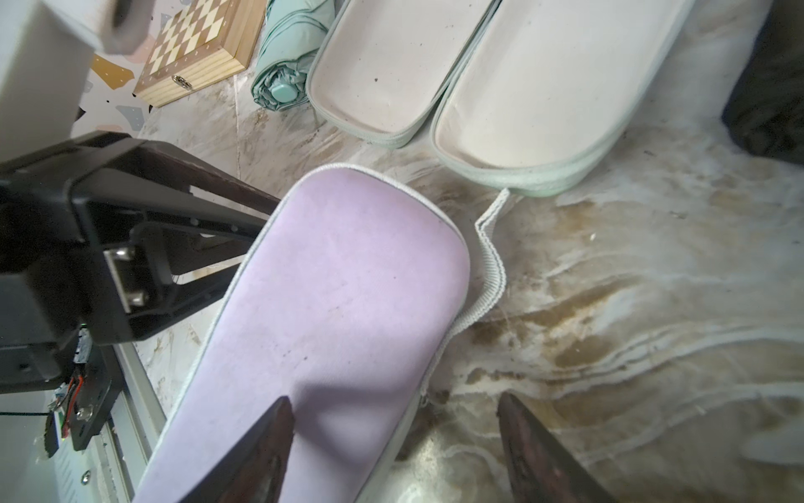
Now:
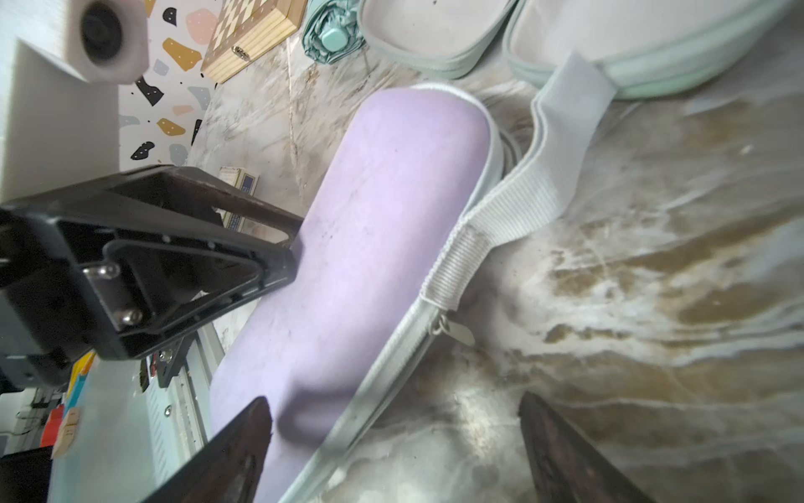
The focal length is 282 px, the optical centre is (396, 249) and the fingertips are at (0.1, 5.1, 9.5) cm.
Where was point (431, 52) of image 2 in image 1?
[373, 123]
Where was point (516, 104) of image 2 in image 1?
[442, 179]
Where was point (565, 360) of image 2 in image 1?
[481, 398]
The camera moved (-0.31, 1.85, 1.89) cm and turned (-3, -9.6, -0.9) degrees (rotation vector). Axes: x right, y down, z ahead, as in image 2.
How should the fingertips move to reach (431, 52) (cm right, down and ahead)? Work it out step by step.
In image 1: (373, 123)
Lens distortion: small
Corrected for the turn = (373, 123) rotated by (3, 9.6, 0.9) degrees = (423, 105)
Shift in y = 105 - 52 = 53 px
Pixels from centre = 105 - 249 = -144 px
Depth = (focal length · move down - pixels from centre · move ahead) / shift = (282 · 1.85 - (-144) · 1.89) / 53 = (521.7 - (-272.16)) / 53 = 793.86 / 53 = 15.0 cm
Right of the camera ≈ 1.9 cm
Down from the camera ≈ -9.8 cm
Offset = (right, down, depth) - fingertips = (1.9, -9.8, 15.0) - (0.1, 5.1, 9.5) = (1.8, -14.9, 5.5) cm
Between the fingers? no
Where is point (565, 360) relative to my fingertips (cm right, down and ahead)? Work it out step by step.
In image 1: (481, 398)
Lens distortion: small
Corrected for the turn = (481, 398) rotated by (3, 9.6, 0.9) degrees = (530, 390)
Shift in x = 530 - 565 = -35 px
Pixels from centre = 530 - 396 = 134 px
Depth = (focal length · move right - pixels from centre · move ahead) / shift = (282 · (-0.31) - 134 · 1.89) / (-35) = (-87.42 - 253.26) / (-35) = -340.68 / (-35) = 9.7 cm
Right of the camera ≈ 5.8 cm
Down from the camera ≈ 3.6 cm
Offset = (right, down, depth) - fingertips = (5.8, 3.6, 9.7) - (0.1, 5.1, 9.5) = (5.7, -1.5, 0.2) cm
Between the fingers? no
